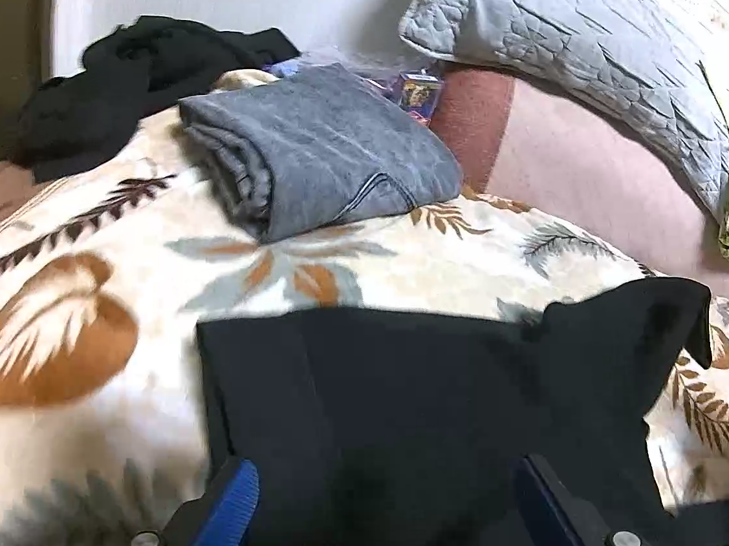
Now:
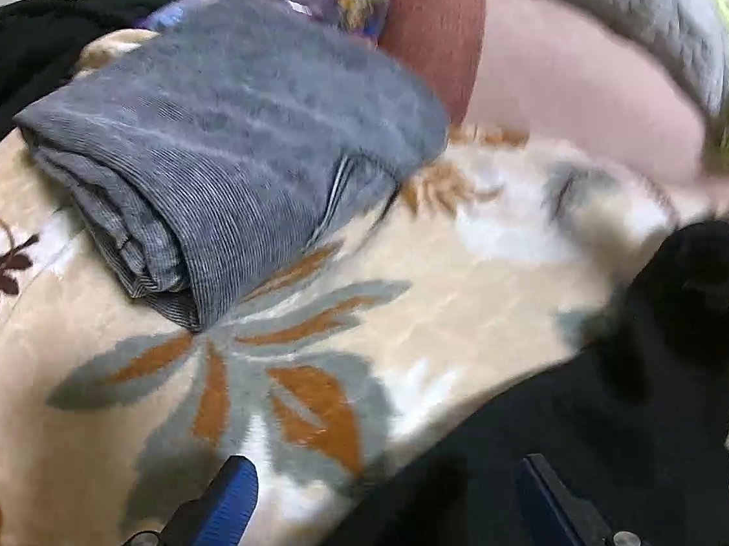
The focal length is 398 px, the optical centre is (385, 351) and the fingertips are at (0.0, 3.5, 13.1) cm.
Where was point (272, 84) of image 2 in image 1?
[344, 128]
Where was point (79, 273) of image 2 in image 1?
[201, 200]
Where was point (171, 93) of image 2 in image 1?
[282, 119]
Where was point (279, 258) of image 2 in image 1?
[322, 213]
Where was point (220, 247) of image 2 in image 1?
[294, 191]
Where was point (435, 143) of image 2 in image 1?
[446, 189]
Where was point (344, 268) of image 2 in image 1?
[359, 235]
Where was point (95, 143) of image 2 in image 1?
[239, 126]
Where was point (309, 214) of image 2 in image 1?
[345, 196]
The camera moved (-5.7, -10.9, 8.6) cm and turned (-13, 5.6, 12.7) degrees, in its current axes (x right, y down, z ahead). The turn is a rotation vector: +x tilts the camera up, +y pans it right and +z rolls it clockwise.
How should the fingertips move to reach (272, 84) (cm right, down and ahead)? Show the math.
Match in image 1: (344, 128)
Lens distortion: too large to triangulate
Depth ≈ 19.3 cm
Right of the camera ≈ -6.8 cm
Down from the camera ≈ -16.1 cm
Offset = (right, down, depth) − fingertips = (-6.8, -16.1, 19.3) − (0.0, 3.5, 13.1) = (-6.8, -19.6, 6.2) cm
Would the fingertips close on that exact spot? no
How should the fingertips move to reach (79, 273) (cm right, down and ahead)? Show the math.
Match in image 1: (201, 200)
Lens distortion: too large to triangulate
Depth ≈ 15.6 cm
Right of the camera ≈ -15.6 cm
Down from the camera ≈ -4.0 cm
Offset = (right, down, depth) − fingertips = (-15.6, -4.0, 15.6) − (0.0, 3.5, 13.1) = (-15.6, -7.5, 2.5) cm
Would the fingertips close on that exact spot? no
